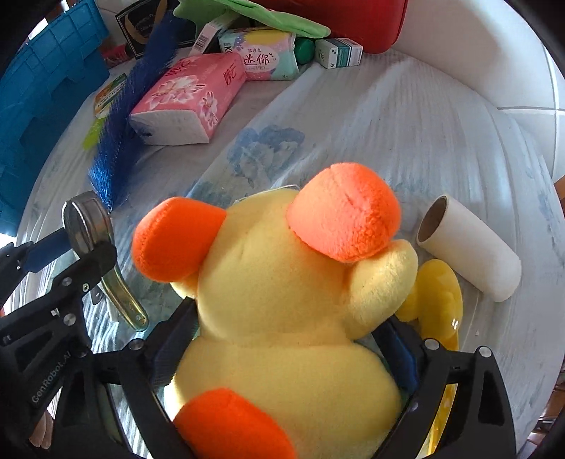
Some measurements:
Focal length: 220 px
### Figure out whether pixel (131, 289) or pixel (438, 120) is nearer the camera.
Pixel (131, 289).

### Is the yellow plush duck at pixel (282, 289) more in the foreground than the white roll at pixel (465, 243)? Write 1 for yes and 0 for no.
1

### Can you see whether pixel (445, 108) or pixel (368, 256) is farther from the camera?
Pixel (445, 108).

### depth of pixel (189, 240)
86 mm.

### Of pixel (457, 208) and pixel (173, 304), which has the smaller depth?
Pixel (457, 208).

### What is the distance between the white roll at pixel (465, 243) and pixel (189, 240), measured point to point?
166 mm.

